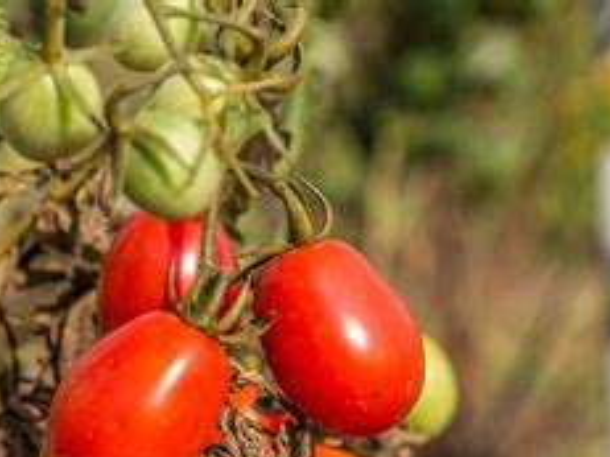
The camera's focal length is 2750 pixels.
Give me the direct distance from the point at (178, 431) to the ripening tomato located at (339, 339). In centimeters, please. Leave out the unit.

5.5

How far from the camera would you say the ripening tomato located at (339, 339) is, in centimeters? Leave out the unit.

81.4

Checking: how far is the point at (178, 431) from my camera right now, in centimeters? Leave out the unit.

81.3

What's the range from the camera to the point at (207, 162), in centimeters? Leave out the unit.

80.5

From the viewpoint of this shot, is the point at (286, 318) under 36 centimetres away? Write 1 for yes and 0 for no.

0

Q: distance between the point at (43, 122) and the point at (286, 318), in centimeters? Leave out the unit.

9.5

